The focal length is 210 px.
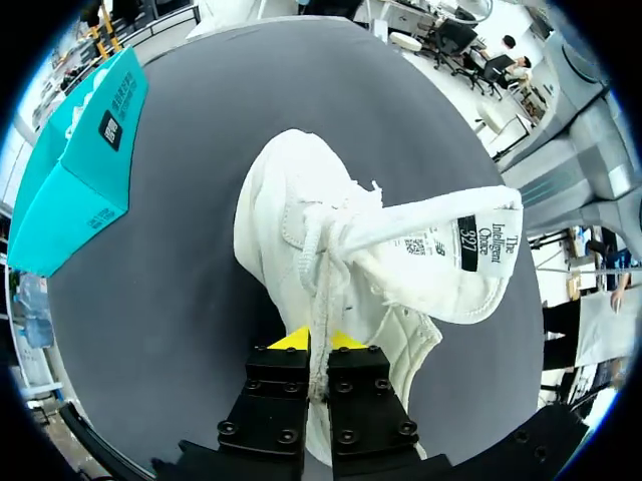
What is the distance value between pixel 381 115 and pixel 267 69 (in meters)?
0.230

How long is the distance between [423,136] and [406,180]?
4.44 inches

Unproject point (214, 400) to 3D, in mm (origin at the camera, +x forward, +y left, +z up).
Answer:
(167, 116, -172)

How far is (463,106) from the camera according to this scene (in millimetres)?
1641

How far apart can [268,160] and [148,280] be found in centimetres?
19.5

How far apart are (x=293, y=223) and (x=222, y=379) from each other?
18.7 cm

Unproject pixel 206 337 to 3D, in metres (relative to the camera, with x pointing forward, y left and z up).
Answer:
(0.184, 0.118, -0.096)

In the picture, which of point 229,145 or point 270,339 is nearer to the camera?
point 270,339

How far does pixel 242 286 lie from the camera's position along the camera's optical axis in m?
0.202

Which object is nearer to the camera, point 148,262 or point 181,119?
point 148,262

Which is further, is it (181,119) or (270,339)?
(181,119)

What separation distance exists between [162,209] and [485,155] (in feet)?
1.873

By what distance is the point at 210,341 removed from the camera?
184 millimetres

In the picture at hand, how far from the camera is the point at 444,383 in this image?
20.5cm

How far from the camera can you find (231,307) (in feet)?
0.642

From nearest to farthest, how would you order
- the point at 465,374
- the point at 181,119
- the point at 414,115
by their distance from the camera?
the point at 465,374 → the point at 181,119 → the point at 414,115

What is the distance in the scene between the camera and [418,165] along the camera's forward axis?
26.9 cm

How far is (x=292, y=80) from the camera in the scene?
280mm

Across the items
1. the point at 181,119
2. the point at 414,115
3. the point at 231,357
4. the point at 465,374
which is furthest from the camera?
the point at 414,115

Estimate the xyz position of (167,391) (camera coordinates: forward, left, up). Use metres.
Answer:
(0.157, 0.181, -0.173)

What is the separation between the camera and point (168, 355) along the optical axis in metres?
0.170

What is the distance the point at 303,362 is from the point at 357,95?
14.76 inches

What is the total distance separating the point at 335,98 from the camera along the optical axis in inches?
10.98
